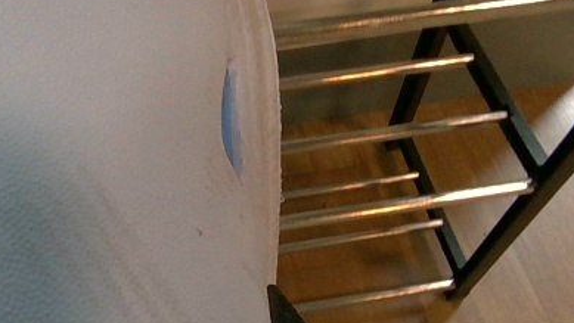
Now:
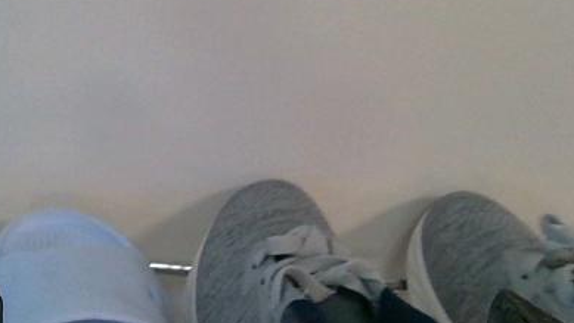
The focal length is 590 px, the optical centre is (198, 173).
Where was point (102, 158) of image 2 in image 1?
out of view
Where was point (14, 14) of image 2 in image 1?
out of view
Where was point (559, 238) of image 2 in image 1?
out of view
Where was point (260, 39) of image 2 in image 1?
out of view
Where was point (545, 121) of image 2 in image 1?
out of view
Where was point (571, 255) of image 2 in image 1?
out of view
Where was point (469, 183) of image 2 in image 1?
out of view
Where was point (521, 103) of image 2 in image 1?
out of view
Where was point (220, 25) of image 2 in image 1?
out of view
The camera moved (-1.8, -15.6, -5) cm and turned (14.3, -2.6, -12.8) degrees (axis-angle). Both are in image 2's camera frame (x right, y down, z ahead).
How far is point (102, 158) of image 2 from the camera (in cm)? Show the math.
In image 1: out of view, so can't triangulate
Depth ≈ 38.5 cm
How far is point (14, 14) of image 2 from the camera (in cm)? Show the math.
In image 1: out of view, so can't triangulate
Depth ≈ 32.4 cm
